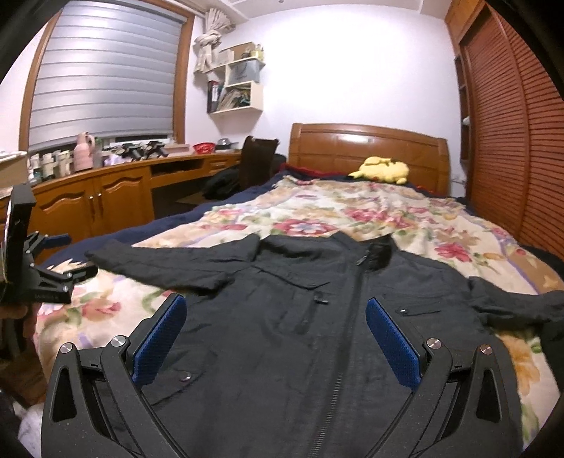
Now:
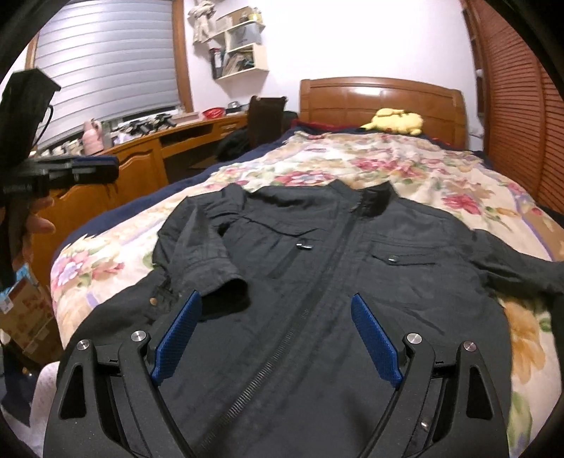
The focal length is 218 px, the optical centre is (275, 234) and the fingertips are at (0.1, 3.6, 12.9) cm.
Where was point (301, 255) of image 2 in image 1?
[320, 309]
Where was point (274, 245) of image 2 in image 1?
[291, 298]
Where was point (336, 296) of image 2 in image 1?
[364, 349]
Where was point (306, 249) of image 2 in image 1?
[323, 303]
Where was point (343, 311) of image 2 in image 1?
[374, 363]
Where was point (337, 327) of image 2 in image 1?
[373, 376]
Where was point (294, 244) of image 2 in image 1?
[311, 297]
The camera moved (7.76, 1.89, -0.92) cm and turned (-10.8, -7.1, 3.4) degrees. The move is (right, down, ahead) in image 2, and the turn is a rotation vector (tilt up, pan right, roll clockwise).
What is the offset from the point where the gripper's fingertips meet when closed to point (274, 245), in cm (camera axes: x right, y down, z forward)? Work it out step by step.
In image 1: (291, 298)
Lens distortion: small
Corrected for the turn = (291, 298) rotated by (10.8, 7.1, -3.4) degrees = (320, 254)
Parallax in x = 320 − 274 = 46 px
Pixels from centre = 320 − 275 = 45 px
Depth = (focal length × move right − pixels from centre × move ahead) / parallax = (218 × 7.76 − 45 × (-0.92)) / 46 = (1691.68 − (-41.4)) / 46 = 1733.08 / 46 = 37.7 cm
Right of the camera = (x − centre x) × depth / focal length = (274 − 275) × 37.7 / 218 = -0.2 cm
Down from the camera = (y − centre y) × depth / focal length = (245 − 234) × 37.7 / 218 = 1.9 cm
From the fingertips = (right, down, depth) − fingertips = (-0.2, 1.9, 37.7) − (0.1, 3.6, 12.9) = (-0.3, -1.7, 24.8) cm
Between the fingers? no
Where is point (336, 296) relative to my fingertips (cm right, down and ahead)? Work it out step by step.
In image 1: (364, 349)
Lens distortion: too large to triangulate
Depth by eye ≈ 25.6 cm
Right of the camera ≈ 7.6 cm
Down from the camera ≈ 7.8 cm
From the fingertips = (right, down, depth) − fingertips = (7.6, 7.8, 25.6) − (0.1, 3.6, 12.9) = (7.5, 4.2, 12.7) cm
Between the fingers? no
